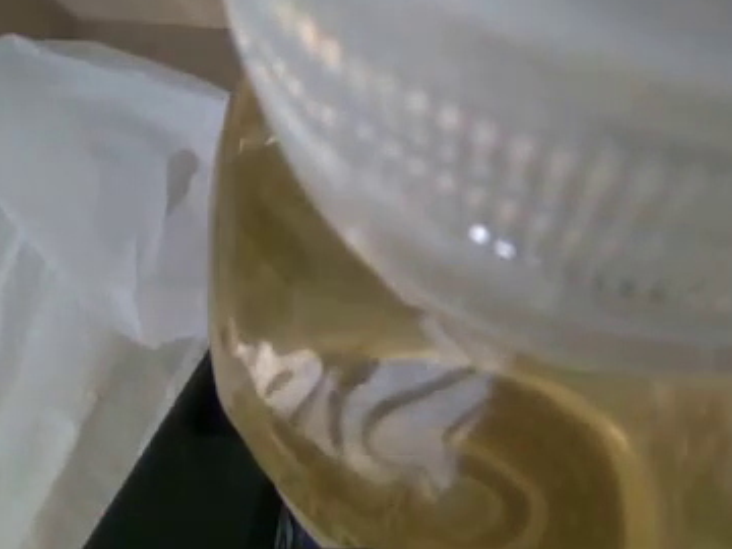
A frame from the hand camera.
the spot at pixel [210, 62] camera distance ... 531 mm
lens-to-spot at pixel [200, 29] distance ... 556 mm
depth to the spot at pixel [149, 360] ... 401 mm
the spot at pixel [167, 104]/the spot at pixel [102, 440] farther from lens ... the spot at pixel [102, 440]
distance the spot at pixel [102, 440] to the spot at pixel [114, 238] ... 135 mm
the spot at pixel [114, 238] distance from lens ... 332 mm
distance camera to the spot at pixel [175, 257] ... 356 mm
